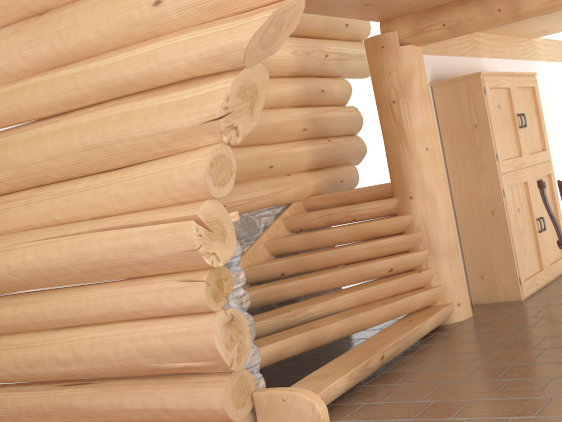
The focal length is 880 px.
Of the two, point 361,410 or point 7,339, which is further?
point 7,339

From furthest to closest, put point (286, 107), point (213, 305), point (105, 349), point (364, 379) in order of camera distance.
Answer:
point (286, 107) > point (364, 379) > point (105, 349) > point (213, 305)

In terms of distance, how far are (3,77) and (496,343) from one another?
445 cm

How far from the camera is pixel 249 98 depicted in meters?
5.93

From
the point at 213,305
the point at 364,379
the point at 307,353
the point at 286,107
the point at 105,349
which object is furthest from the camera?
the point at 286,107

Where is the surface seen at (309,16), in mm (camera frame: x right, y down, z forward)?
(317, -2138, 9627)

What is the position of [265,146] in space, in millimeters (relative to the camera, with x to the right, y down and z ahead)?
(-155, -641, 8827)

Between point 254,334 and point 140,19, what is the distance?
7.59ft

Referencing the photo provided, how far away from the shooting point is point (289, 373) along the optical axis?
7.78m

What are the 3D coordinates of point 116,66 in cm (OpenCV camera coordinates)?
(-112, -99, 611)

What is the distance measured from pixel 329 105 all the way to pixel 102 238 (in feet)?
14.5

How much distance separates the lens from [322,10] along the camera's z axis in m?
7.50

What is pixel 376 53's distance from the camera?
8.58 metres

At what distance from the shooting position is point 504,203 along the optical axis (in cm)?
897

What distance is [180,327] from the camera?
19.8ft

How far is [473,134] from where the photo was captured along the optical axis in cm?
906

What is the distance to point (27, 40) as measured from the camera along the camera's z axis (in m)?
6.53

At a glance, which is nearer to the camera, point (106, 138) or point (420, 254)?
point (106, 138)

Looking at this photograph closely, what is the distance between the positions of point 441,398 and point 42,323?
303 cm

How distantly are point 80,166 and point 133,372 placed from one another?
153 centimetres

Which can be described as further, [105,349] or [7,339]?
[7,339]

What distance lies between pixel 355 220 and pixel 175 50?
3.59 metres

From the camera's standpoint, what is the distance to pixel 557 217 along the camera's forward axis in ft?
34.0
